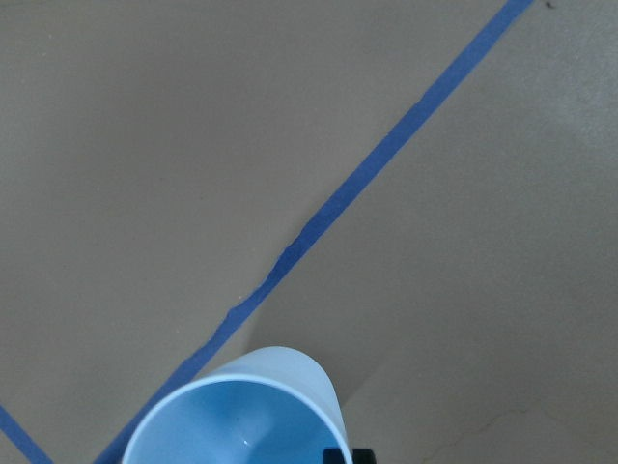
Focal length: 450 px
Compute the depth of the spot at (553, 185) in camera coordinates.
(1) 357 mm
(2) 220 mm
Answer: (2)
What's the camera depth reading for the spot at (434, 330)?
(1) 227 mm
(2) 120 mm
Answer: (1)
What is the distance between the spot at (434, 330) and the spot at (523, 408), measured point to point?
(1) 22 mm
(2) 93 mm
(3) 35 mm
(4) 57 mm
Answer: (4)
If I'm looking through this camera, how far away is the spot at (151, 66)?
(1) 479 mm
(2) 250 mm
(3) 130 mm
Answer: (2)
